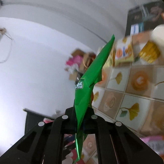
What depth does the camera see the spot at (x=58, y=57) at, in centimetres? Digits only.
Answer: 136
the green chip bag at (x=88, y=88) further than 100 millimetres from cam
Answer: No.
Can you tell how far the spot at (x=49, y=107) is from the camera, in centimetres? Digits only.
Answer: 134
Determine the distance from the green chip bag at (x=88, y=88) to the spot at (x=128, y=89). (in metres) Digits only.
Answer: 0.20
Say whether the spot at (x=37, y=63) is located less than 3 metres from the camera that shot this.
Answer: Yes.
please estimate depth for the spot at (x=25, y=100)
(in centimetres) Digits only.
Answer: 112
